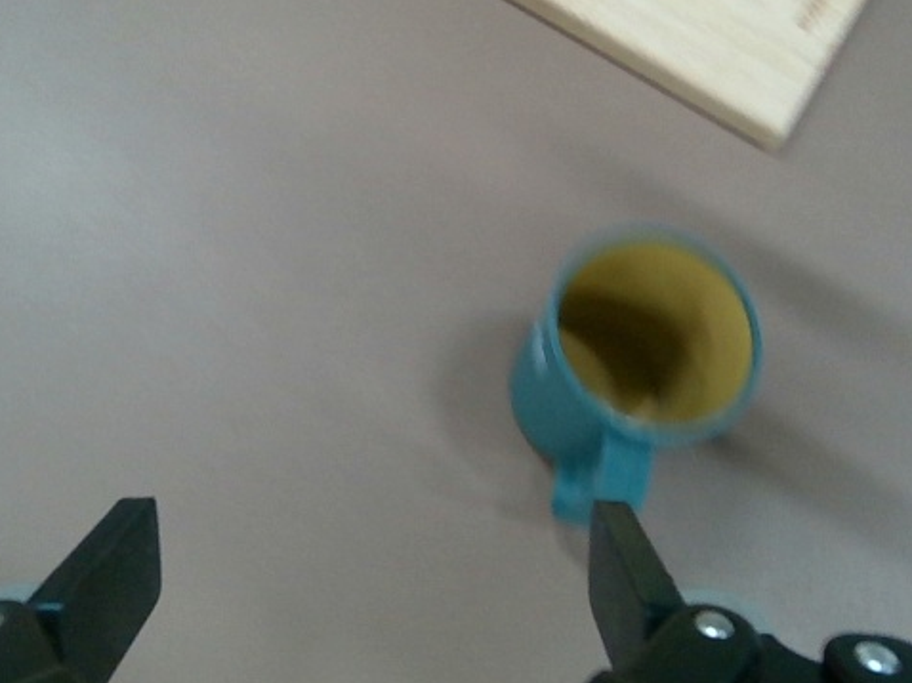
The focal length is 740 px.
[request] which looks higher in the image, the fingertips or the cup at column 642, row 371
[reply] the cup at column 642, row 371
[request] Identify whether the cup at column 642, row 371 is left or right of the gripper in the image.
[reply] right
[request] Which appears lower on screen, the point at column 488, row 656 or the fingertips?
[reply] the point at column 488, row 656
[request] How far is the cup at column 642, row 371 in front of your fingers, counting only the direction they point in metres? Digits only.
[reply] 0.200
